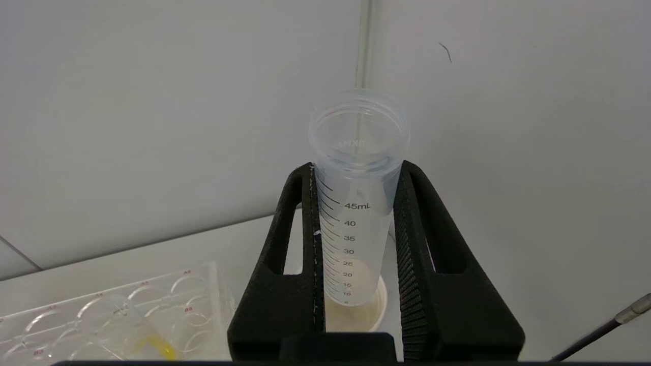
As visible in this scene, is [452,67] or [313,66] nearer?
[452,67]

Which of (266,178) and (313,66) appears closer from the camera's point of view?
(313,66)

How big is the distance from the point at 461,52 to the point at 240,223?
323 millimetres

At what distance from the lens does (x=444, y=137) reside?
0.251 metres

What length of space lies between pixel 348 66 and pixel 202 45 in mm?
143

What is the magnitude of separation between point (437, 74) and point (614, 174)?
0.132 meters

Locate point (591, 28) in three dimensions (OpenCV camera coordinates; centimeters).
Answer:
(10.8, -6.5, 13.4)

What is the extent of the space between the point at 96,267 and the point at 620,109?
472 mm

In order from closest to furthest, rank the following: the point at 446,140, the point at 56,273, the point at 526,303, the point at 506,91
the point at 506,91 → the point at 526,303 → the point at 446,140 → the point at 56,273

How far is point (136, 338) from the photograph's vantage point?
24.7cm

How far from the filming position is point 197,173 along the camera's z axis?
37.2cm

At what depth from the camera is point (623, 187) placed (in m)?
0.137

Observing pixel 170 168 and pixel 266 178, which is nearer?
pixel 170 168

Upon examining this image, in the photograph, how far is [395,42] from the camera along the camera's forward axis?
28.2 cm

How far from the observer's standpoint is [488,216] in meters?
0.224

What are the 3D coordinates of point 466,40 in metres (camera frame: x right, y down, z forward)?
(0.085, -0.090, 0.202)

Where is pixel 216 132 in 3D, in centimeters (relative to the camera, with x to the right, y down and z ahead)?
(-11.7, -5.7, 34.6)

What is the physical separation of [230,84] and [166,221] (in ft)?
0.644

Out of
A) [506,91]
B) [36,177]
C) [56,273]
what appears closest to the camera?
[506,91]

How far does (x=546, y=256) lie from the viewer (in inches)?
7.24

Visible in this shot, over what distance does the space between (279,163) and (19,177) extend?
0.251 m

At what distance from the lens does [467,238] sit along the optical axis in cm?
25.3

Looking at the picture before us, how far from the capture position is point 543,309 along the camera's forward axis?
0.196 m
